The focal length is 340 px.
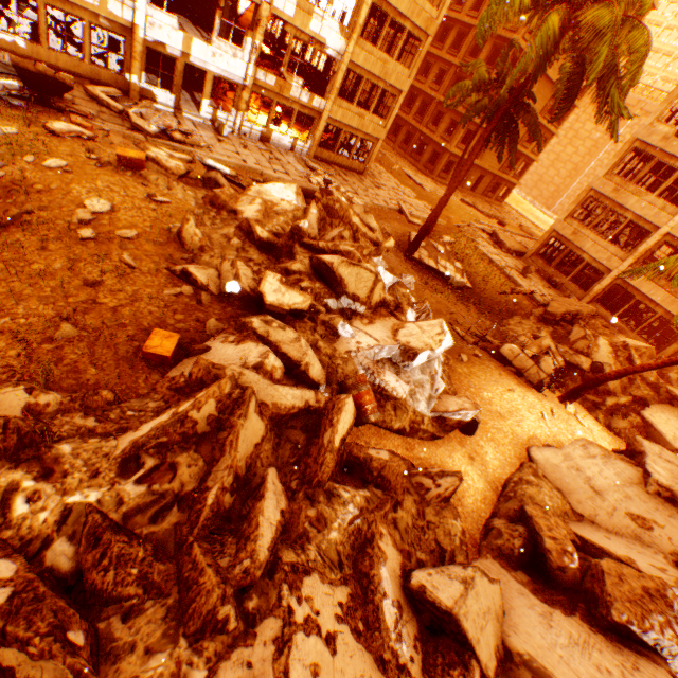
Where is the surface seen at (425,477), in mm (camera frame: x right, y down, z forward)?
(1628, 2606, 6391)

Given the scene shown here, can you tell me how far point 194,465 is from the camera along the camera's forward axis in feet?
12.8

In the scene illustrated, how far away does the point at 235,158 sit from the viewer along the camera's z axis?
1659 centimetres

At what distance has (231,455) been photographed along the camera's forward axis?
3986mm

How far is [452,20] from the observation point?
34.0 meters

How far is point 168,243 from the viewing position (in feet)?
25.6

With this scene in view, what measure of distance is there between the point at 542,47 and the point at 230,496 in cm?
1604

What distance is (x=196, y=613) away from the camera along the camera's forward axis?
2.71 m

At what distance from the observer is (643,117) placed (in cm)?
5250

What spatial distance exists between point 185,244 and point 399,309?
581 cm

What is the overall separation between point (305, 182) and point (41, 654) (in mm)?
17134

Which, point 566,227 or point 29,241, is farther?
point 566,227

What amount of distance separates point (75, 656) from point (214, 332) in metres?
4.74

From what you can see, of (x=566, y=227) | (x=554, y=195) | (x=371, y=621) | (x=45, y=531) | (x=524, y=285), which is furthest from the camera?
(x=554, y=195)

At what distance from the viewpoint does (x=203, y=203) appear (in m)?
10.3

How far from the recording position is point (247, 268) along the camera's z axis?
7531 mm

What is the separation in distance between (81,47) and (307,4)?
11862 millimetres

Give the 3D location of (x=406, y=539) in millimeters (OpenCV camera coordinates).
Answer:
(1033, 3084, 5207)

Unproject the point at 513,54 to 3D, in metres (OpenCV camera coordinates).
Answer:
(15.53, -25.36, 30.22)

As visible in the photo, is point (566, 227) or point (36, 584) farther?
point (566, 227)

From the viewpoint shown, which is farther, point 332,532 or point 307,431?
point 307,431

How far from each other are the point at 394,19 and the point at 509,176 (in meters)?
29.8

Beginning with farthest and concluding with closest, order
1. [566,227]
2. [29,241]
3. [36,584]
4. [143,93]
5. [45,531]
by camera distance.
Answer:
1. [566,227]
2. [143,93]
3. [29,241]
4. [45,531]
5. [36,584]
